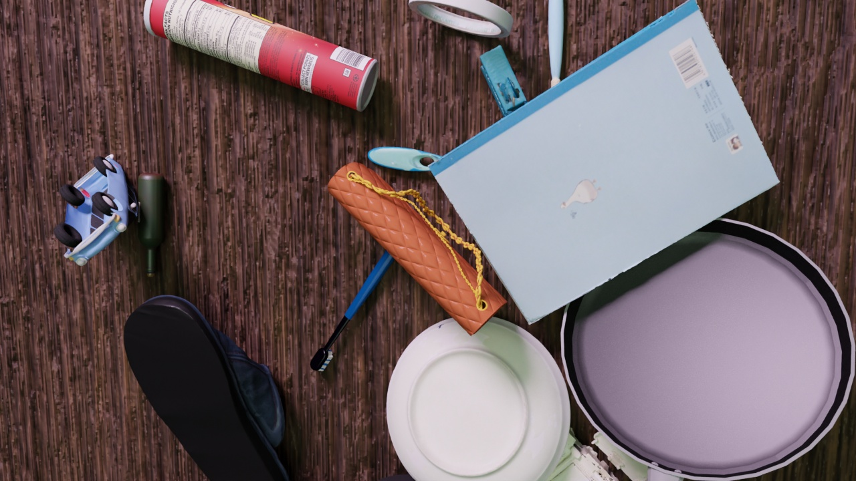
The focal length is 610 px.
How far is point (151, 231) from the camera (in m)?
0.613
